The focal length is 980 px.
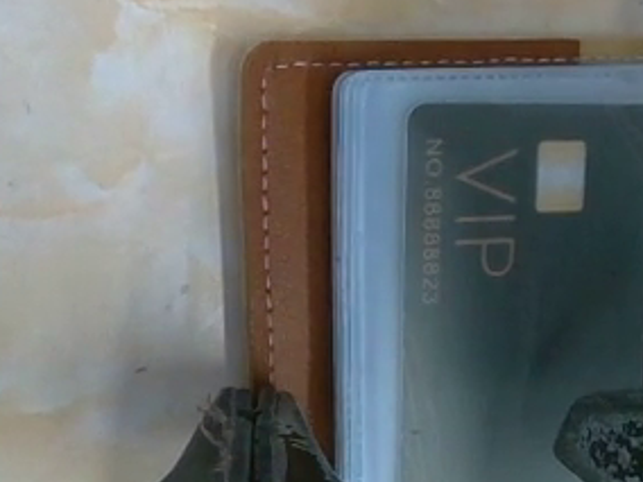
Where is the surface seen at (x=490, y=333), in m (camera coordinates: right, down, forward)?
(0.026, 0.015, 0.156)

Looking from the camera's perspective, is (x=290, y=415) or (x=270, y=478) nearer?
(x=270, y=478)

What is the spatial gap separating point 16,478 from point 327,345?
5.1 cm

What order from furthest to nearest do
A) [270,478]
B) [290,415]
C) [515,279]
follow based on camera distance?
[515,279] → [290,415] → [270,478]

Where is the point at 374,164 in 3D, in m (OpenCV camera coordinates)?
(0.008, -0.011, 0.147)

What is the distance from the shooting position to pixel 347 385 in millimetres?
151

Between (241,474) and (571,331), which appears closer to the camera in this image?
(241,474)

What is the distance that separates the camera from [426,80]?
0.15m

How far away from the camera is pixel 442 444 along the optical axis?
0.512 feet

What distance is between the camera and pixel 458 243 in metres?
0.15

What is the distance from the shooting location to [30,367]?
5.46 inches

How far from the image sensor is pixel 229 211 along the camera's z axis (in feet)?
0.49

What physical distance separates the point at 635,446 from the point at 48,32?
0.10 m

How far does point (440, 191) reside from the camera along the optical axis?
0.15 m

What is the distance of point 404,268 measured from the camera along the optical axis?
150 mm

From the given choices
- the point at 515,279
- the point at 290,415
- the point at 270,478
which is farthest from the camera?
the point at 515,279

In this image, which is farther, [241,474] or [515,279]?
[515,279]

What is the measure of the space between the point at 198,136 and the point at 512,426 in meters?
0.07

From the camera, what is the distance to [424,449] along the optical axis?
0.15 metres

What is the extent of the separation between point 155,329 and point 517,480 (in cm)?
6.5

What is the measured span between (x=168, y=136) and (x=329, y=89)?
2.5 cm

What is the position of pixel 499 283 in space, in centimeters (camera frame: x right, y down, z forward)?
(2.7, 0.7, 15.5)
